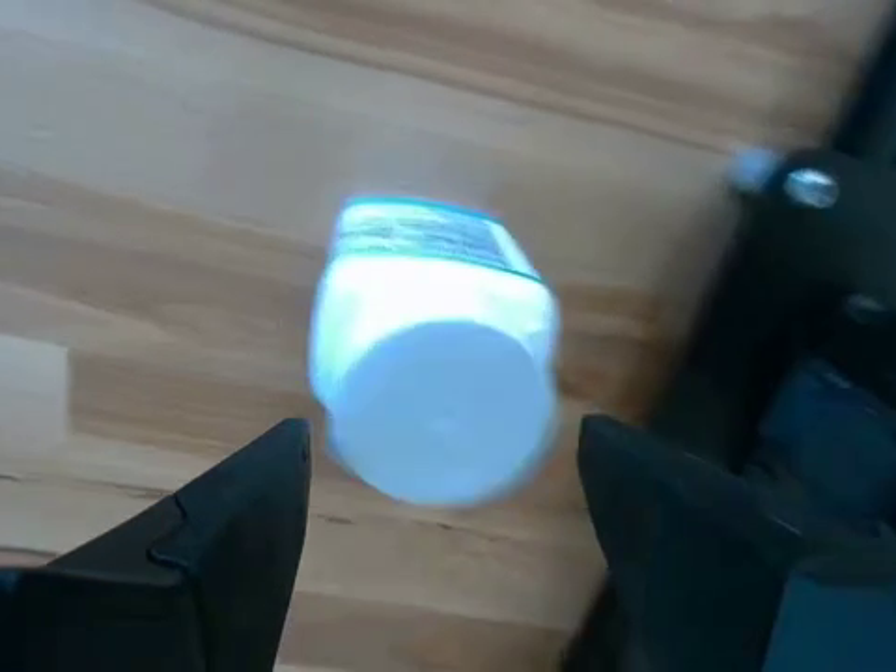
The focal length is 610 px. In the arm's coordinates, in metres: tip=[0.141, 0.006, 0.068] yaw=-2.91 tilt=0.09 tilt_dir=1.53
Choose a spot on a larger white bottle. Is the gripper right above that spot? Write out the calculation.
Larger white bottle: at (439, 376)
Where the gripper would land: (453, 441)
Offset right in the image ≈ -0.003 m
Offset up in the image ≈ 0.014 m
Image right, in the arm's axes = (cos(yaw), sin(yaw)) = (cos(-2.91), sin(-2.91)) = (-0.973, -0.230)
Image up, in the arm's axes = (-sin(yaw), cos(yaw)) = (0.230, -0.973)
Move = offset right * image right + offset up * image up = -0.003 * (-0.973, -0.230) + 0.014 * (0.230, -0.973) = (0.006, -0.013) m
Target = tip + move = (0.141, 0.006) + (0.006, -0.013) = (0.147, -0.007) m
Distance to move = sqrt(0.006^2 + (-0.013)^2) = 0.014 m
Lined up (within 0.02 m)? 0.014 < 0.02, so yes
